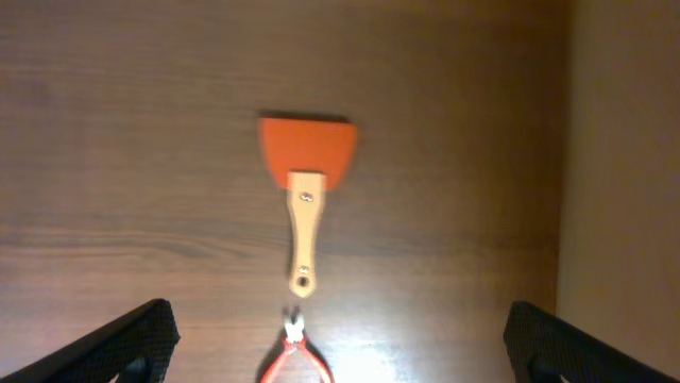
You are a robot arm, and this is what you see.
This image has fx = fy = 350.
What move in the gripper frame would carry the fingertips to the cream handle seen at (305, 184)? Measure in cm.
Shift 3.4 centimetres left, 7.0 centimetres down and 25.2 centimetres forward.
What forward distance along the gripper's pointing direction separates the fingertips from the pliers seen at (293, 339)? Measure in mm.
Estimated 192 millimetres.
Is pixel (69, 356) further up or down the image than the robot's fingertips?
Pixel (69, 356) is further down in the image.
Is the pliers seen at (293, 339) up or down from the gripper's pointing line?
In the end effector's frame, pointing straight at the pliers seen at (293, 339) requires the gripper to move down.
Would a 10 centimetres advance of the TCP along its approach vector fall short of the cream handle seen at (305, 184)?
yes
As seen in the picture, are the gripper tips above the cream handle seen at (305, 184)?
No.
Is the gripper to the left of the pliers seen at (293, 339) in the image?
no
